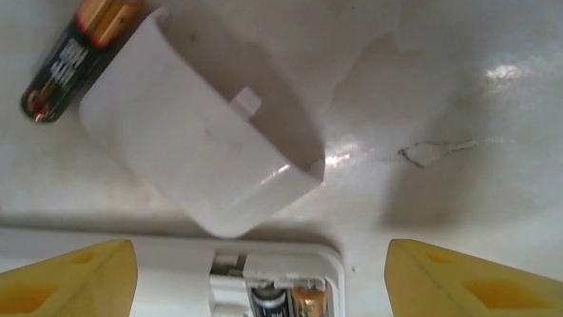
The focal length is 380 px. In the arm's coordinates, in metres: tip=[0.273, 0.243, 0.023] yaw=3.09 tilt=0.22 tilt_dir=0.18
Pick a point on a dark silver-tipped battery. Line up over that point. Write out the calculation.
Dark silver-tipped battery: at (270, 300)
Spot straight below the gripper: (270, 223)
Gap right in the picture ≈ 0.003 m
Gap up in the picture ≈ -0.017 m
Picture right, in the arm's axes = (cos(yaw), sin(yaw)) = (cos(3.09), sin(3.09)) = (-0.999, 0.052)
Picture up, in the arm's axes = (-sin(yaw), cos(yaw)) = (-0.052, -0.999)
Move = gap right × picture right + gap up × picture up = 0.003 × (-0.999, 0.052) + (-0.017) × (-0.052, -0.999) = (-0.002, 0.017) m
Target = tip + move = (0.273, 0.243) + (-0.002, 0.017) = (0.271, 0.260) m
Length of the move = √((-0.002)² + 0.017²) = 0.017 m
Lined up already (within 0.02 m)? 0.017 < 0.02, so yes
